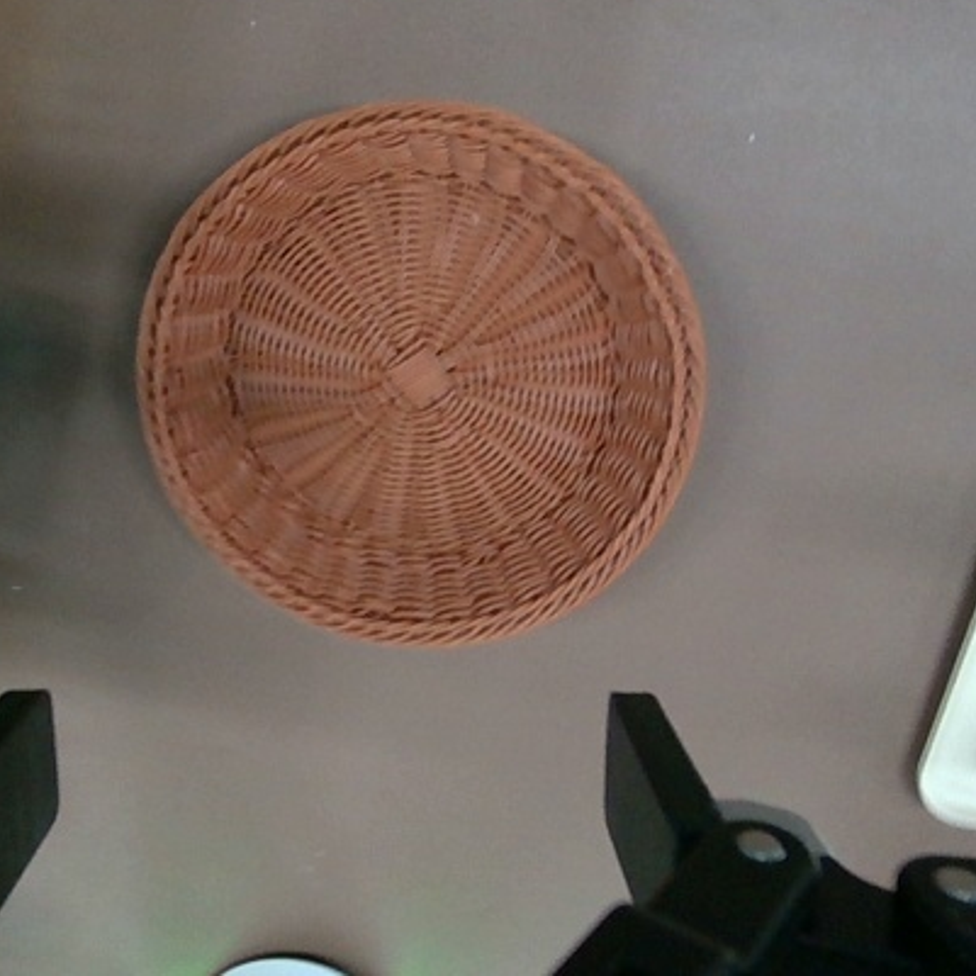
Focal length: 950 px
With the gripper as reference, the reddish-brown wicker basket at (x=424, y=373) sits to the right.
The reddish-brown wicker basket at (x=424, y=373) is at a depth of 52.8 cm.
Measured in the wrist cam image, the reddish-brown wicker basket at (x=424, y=373)'s vertical distance from the end effector's aim line is 0.8 cm up.
